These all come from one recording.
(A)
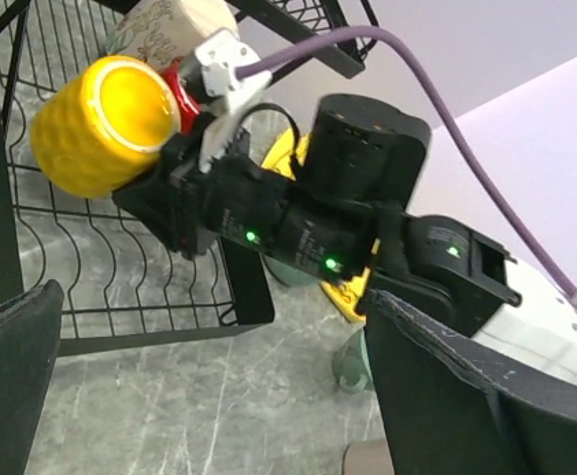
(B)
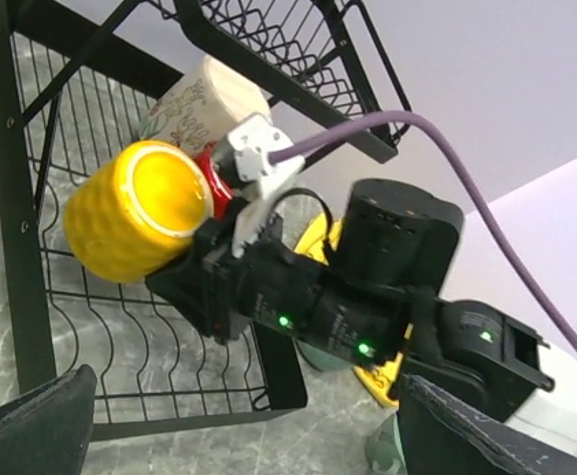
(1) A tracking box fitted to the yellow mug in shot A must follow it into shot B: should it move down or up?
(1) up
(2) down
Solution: (2)
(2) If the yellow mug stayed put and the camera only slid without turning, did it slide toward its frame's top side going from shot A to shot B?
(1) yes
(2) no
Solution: (1)
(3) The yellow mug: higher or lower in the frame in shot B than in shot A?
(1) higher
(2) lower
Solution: (2)
